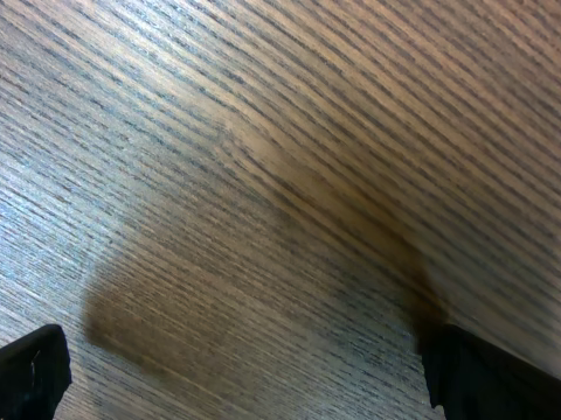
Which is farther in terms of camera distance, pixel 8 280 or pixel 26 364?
pixel 8 280

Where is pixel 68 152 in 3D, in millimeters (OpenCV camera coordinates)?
(-52, -14, 89)

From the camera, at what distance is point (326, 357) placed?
0.336 ft

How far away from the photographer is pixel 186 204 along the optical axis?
92 millimetres

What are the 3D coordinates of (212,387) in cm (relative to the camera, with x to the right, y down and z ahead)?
(-1.9, 5.0, 10.5)

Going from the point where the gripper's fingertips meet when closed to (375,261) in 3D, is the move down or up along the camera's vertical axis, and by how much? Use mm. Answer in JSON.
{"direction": "up", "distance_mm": 21}

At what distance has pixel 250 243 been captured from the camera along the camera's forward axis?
0.311 feet

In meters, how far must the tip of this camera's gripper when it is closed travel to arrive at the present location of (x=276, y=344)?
0.009

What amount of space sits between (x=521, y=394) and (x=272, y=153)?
6.7 centimetres

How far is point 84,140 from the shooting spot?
0.289 ft

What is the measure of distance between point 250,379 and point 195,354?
17mm

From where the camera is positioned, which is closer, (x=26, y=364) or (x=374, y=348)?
(x=26, y=364)

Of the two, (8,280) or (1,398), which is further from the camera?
(8,280)

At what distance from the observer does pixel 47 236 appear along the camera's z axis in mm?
94

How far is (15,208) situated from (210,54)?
6.3cm

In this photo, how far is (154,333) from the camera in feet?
0.329

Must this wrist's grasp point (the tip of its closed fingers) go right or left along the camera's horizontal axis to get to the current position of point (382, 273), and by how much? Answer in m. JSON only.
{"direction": "right", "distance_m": 0.033}

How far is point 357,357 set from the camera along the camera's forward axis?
0.102 m

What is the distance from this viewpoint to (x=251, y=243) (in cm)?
9.5

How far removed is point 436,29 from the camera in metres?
0.084

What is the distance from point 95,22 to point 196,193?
4.5cm

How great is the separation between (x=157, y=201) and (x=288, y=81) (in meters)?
0.042

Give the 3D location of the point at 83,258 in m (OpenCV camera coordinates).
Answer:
(-0.051, 0.013, 0.095)

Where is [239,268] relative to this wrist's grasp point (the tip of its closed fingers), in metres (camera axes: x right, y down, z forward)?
(-0.003, -0.019, 0.001)

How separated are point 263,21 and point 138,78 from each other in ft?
0.102
